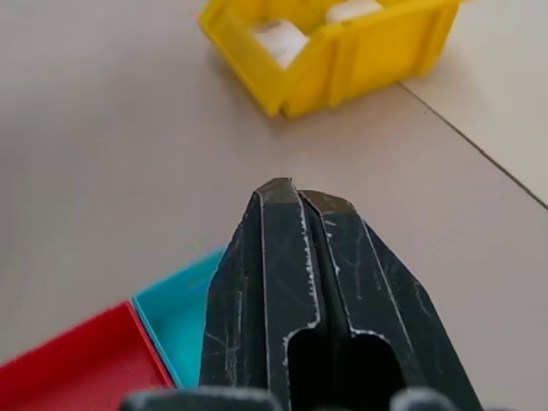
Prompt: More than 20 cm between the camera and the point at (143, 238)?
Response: yes

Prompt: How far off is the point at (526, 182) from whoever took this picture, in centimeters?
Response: 33 cm

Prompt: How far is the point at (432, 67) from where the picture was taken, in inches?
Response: 16 in

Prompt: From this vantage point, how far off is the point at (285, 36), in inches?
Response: 15 in

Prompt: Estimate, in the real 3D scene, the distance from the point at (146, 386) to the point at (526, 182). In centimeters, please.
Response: 27 cm

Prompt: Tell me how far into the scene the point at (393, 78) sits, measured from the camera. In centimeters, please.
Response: 38 cm

